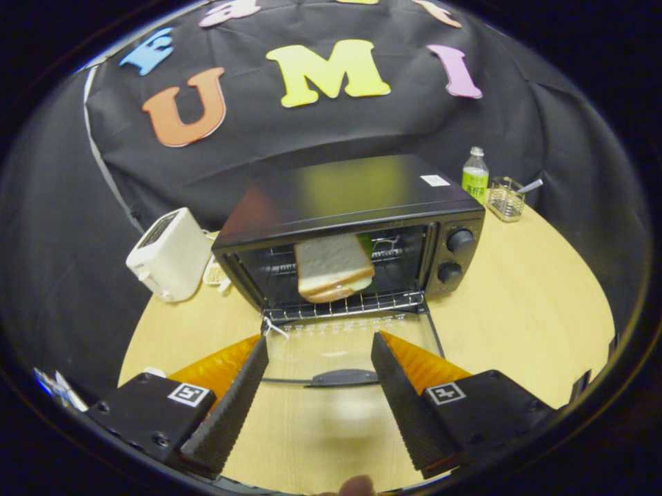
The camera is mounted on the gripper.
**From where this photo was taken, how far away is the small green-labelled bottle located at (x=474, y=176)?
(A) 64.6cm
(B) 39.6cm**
(B)

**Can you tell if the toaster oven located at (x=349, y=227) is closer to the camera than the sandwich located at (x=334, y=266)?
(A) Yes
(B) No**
(A)

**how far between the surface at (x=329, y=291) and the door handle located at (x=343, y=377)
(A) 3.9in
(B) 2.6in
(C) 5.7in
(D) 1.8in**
(C)

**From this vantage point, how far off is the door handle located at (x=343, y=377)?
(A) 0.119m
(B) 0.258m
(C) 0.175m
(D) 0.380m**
(B)

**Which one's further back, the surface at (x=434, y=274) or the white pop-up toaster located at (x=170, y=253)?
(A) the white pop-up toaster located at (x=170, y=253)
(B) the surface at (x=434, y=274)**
(A)

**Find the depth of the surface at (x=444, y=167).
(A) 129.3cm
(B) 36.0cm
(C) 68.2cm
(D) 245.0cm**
(C)

